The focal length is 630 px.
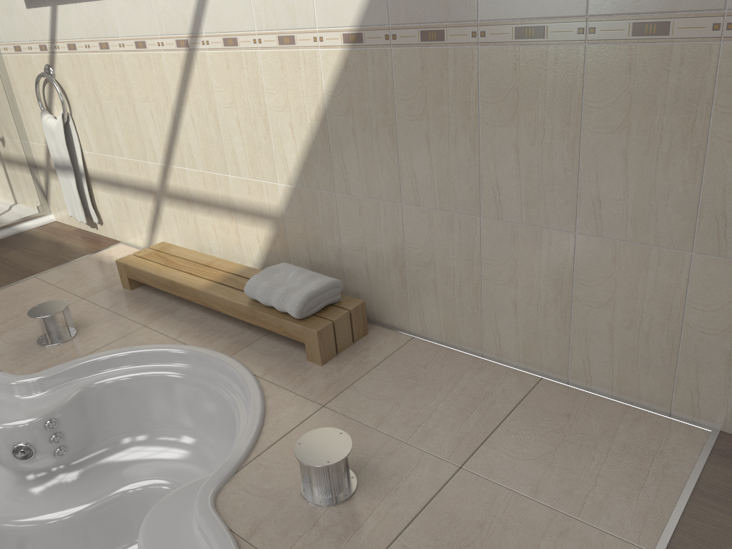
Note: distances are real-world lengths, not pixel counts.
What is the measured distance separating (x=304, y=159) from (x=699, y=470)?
5.27 feet

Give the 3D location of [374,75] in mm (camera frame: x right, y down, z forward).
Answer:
(28, -633, 2016)

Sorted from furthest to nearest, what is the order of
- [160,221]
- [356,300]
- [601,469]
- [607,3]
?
[160,221] → [356,300] → [601,469] → [607,3]

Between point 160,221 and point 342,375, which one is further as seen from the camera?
point 160,221

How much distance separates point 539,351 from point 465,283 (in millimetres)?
319

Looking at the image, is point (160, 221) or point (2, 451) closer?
point (2, 451)

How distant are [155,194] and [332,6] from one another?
5.00ft

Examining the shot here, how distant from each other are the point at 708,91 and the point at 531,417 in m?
0.97

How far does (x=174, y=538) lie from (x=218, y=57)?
173cm

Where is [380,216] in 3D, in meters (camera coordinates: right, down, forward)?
(0.05, -0.20, 2.23)

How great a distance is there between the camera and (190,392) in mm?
2344

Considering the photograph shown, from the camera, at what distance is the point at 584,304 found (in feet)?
6.06

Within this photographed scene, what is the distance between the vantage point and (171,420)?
2436mm

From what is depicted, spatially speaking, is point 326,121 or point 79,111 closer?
point 326,121

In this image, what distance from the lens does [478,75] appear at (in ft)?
5.87

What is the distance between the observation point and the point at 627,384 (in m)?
1.85

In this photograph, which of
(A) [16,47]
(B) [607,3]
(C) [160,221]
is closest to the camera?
(B) [607,3]

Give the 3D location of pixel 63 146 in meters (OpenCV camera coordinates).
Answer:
(-1.62, -0.68, 3.40)

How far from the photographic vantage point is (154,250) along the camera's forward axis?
118 inches

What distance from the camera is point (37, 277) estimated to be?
10.5ft

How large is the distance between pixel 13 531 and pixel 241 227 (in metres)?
1.41

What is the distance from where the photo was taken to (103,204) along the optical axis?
3525 mm

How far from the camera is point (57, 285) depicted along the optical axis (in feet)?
10.1
